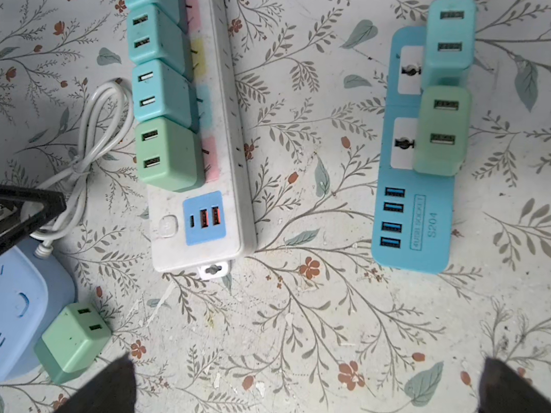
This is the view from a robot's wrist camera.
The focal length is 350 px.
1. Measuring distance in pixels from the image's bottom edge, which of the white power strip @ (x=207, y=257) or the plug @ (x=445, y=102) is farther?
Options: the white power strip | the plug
the plug
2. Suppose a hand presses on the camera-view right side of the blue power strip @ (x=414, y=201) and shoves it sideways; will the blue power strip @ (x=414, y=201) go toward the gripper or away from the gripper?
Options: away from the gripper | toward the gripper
toward the gripper
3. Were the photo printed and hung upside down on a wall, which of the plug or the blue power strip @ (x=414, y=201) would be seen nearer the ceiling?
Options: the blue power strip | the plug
the blue power strip
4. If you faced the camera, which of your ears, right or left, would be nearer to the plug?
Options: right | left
left
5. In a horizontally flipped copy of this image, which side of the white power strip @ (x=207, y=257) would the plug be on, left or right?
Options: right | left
left
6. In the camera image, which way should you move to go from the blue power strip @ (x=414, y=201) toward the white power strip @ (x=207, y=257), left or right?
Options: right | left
left
